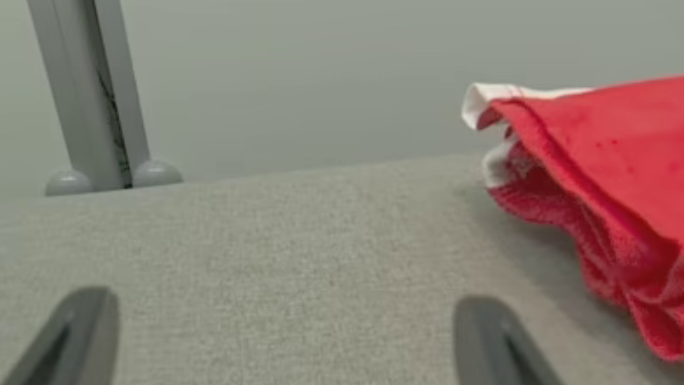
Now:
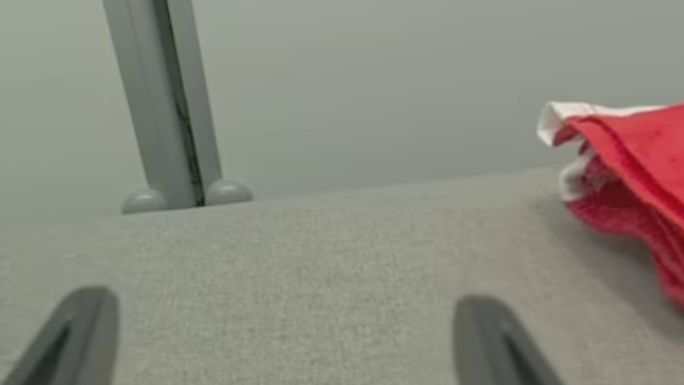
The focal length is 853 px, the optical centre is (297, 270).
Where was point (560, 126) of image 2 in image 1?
[484, 109]
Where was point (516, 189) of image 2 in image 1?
[440, 175]
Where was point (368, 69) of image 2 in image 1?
[300, 47]
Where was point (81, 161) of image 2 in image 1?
[0, 141]
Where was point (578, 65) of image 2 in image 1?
[502, 41]
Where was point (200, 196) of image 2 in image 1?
[127, 179]
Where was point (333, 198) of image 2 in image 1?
[251, 183]
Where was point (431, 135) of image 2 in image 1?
[365, 117]
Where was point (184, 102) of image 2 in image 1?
[109, 79]
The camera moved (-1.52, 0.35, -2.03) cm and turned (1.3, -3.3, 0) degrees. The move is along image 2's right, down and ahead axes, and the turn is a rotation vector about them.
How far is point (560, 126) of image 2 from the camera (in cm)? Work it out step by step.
Match in image 1: (484, 109)
Lens distortion: small
Without the rotation = (484, 109) rotated by (-1.3, 3.3, 0) degrees = (535, 127)
Disparity in x = 535 - 560 = -25 px
Pixels from centre = 535 - 297 = 238 px
Depth = (focal length · move right - pixels from centre · move ahead) / disparity = (853 · (-1.52) - 238 · (-2.03)) / (-25) = (-1296.56 - (-483.14)) / (-25) = -813.42 / (-25) = 32.5 cm
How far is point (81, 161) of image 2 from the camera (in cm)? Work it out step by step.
Match in image 1: (0, 141)
Lens distortion: small
Without the rotation = (0, 141) rotated by (-1.3, 3.3, 0) degrees = (55, 163)
Disparity in x = 55 - 81 = -26 px
Pixels from centre = 55 - 297 = -242 px
Depth = (focal length · move right - pixels from centre · move ahead) / disparity = (853 · (-1.52) - (-242) · (-2.03)) / (-26) = (-1296.56 - 491.26) / (-26) = -1787.82 / (-26) = 68.8 cm
